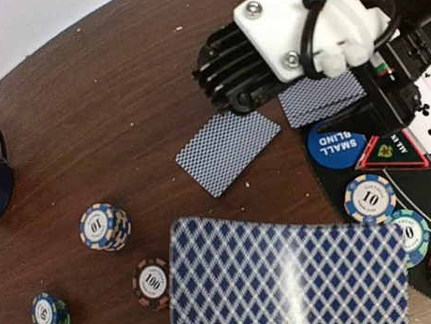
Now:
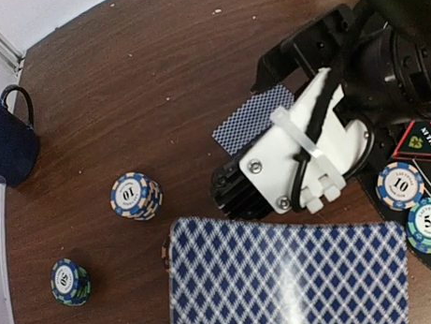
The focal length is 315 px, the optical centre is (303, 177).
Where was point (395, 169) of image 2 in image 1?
[364, 182]
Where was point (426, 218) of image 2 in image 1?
hidden
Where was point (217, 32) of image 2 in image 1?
[178, 50]
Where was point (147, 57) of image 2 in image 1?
[111, 82]
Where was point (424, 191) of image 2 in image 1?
[397, 203]
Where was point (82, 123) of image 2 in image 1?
[53, 153]
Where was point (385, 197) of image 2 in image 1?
[354, 212]
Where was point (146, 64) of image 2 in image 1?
[110, 89]
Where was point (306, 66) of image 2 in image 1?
moved
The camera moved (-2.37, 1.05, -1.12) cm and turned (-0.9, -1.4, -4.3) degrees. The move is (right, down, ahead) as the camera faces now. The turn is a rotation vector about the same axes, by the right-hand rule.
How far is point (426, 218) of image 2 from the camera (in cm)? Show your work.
Same point in image 1: hidden, so can't triangulate
Depth ≈ 24.3 cm
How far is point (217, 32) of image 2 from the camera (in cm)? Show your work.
Same point in image 1: (178, 50)
Lens distortion: too large to triangulate
Depth ≈ 34.5 cm
